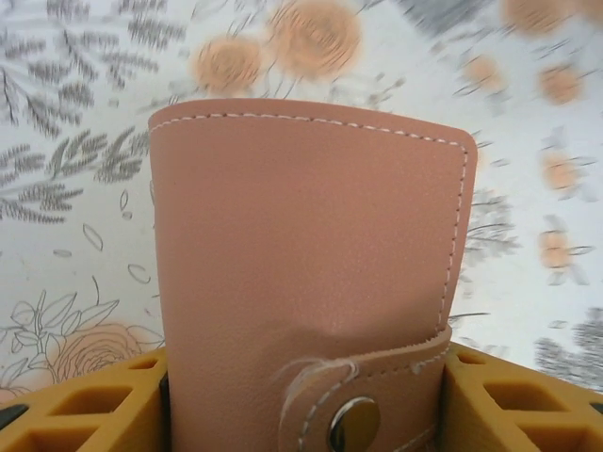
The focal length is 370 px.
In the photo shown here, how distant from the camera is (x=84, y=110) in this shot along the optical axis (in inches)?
6.32

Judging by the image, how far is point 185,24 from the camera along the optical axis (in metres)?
0.17

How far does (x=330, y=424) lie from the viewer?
2.41 inches

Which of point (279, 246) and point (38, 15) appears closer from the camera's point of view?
point (279, 246)

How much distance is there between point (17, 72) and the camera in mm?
161

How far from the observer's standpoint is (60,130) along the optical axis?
15.9 centimetres

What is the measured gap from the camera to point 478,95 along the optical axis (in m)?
0.17

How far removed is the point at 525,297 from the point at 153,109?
0.18 m

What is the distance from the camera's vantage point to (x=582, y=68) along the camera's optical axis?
0.17m

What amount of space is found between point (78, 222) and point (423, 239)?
14.3 centimetres

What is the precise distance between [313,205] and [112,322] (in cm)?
12.4

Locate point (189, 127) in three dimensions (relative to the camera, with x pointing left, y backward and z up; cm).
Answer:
(2.0, -6.7, 1.8)

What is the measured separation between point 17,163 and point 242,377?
153mm

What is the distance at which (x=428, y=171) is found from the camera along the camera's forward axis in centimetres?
6.9

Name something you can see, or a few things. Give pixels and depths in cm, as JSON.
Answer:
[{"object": "card holder", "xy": [301, 254], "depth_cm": 6.4}, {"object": "metal snap", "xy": [353, 424], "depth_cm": 6.3}]

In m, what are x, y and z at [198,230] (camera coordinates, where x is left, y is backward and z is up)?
(0.018, -0.066, -0.001)
